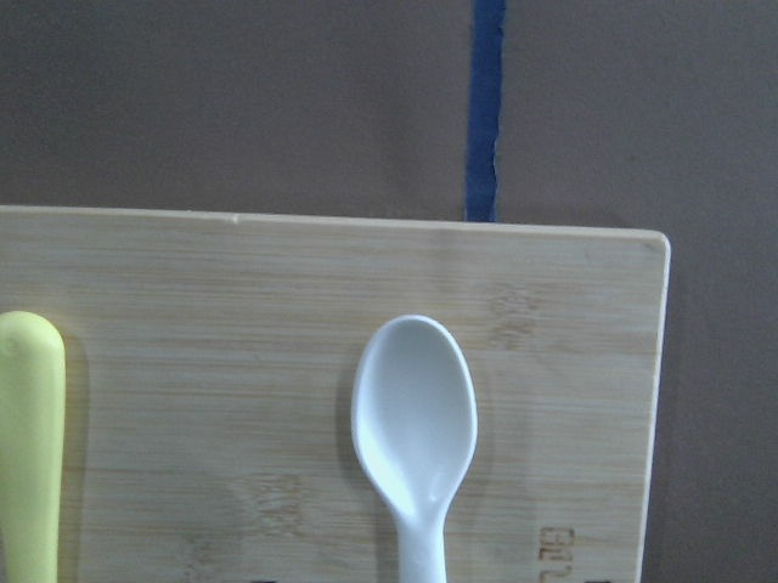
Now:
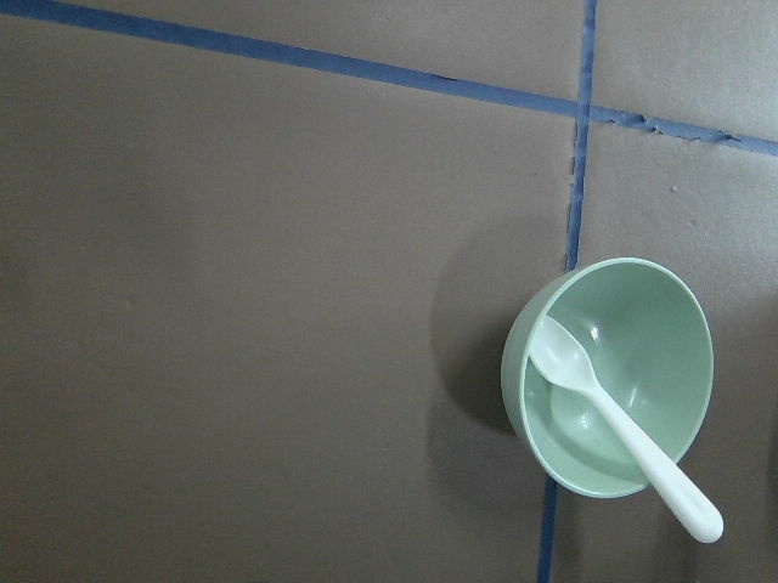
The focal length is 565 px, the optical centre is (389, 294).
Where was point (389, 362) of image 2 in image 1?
out of view
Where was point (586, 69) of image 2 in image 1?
out of view
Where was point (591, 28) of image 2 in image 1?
out of view
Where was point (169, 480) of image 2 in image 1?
out of view
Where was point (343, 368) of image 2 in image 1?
out of view
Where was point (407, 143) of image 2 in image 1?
out of view
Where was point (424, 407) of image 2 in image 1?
out of view
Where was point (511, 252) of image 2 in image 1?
out of view
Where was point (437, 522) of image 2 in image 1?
out of view
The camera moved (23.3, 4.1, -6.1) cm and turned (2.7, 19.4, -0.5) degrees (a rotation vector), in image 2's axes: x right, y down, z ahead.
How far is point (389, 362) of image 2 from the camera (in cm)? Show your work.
Match in image 1: out of view, so can't triangulate
Depth ~ 32.4 cm
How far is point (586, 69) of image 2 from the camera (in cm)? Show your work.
Match in image 1: out of view, so can't triangulate
Depth ~ 35.8 cm
